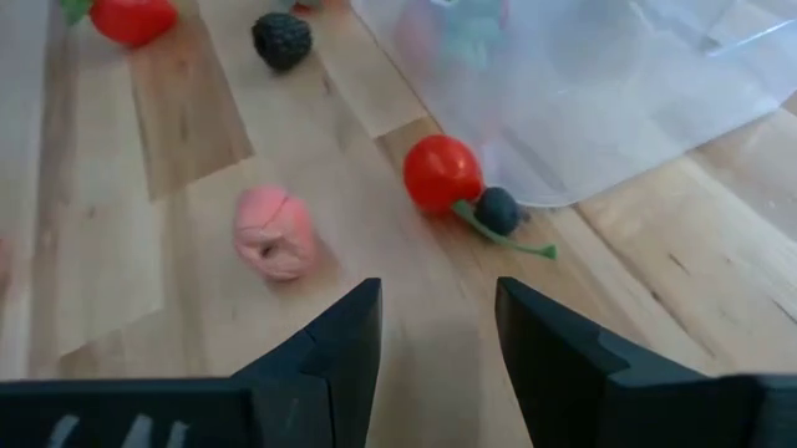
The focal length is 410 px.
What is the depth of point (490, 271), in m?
0.125
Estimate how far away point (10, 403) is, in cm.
3.5
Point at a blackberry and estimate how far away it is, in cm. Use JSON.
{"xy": [280, 31], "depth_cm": 17.8}
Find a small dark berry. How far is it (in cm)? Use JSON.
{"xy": [496, 212], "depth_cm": 12.5}
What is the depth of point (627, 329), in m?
0.111
